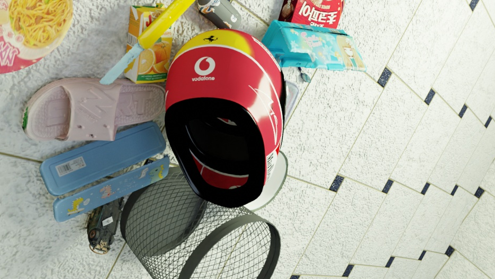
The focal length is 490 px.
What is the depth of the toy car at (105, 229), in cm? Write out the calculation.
Edges: (113, 200), (100, 254)
Real span parallel to the image plane: about 9.7 cm
Span in pixels = sqrt((113 - 100)^2 + (254 - 200)^2) = 56 px
Depth = focal length * real span / span in pixels = 490 * 9.7 / 56 = 84.9 cm
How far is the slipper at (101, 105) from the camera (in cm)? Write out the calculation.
Edges: (23, 110), (164, 110)
Real span parallel to the image plane: about 21.9 cm
Span in pixels = 164 - 23 = 141 px
Depth = focal length * real span / span in pixels = 490 * 21.9 / 141 = 76.1 cm
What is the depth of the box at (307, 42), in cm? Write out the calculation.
Edges: (261, 41), (361, 56)
Real span parallel to the image plane: about 20.3 cm
Span in pixels = sqrt((361 - 261)^2 + (56 - 41)^2) = 101 px
Depth = focal length * real span / span in pixels = 490 * 20.3 / 101 = 98.5 cm
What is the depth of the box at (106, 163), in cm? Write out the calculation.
Edges: (47, 190), (166, 144)
Real span parallel to the image plane: about 21.1 cm
Span in pixels = sqrt((166 - 47)^2 + (190 - 144)^2) = 128 px
Depth = focal length * real span / span in pixels = 490 * 21.1 / 128 = 80.8 cm
